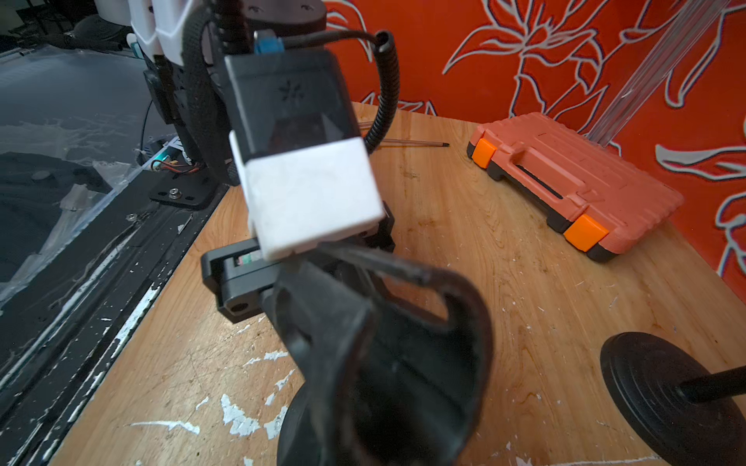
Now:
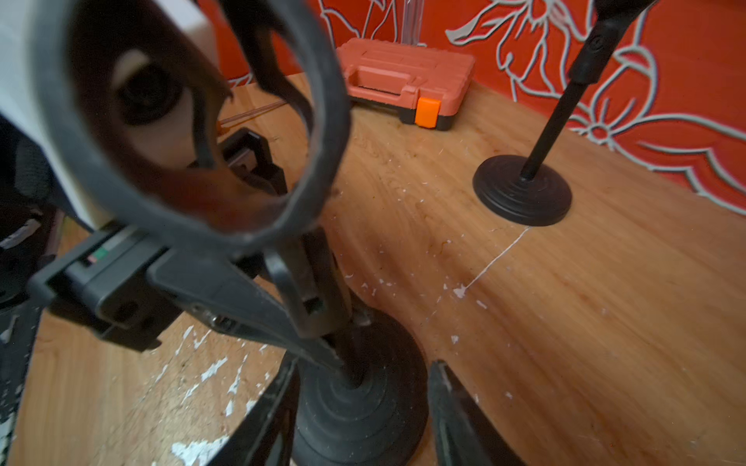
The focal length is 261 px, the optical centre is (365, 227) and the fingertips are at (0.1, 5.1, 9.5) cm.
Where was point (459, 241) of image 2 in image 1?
[551, 406]
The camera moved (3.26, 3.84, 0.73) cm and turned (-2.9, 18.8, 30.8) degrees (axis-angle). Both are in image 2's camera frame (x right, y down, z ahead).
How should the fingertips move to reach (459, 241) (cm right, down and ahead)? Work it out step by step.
In image 1: (551, 406)
Lens distortion: small, but non-square pixels can throw off triangulation
Depth by eye ≈ 29.0 cm
Right of the camera ≈ 10.5 cm
Down from the camera ≈ 1.4 cm
From the fingertips = (right, down, depth) - fingertips = (10.5, 1.4, 29.0) - (0.1, 5.1, 9.5) = (10.4, -3.7, 19.5) cm
Between the fingers? no
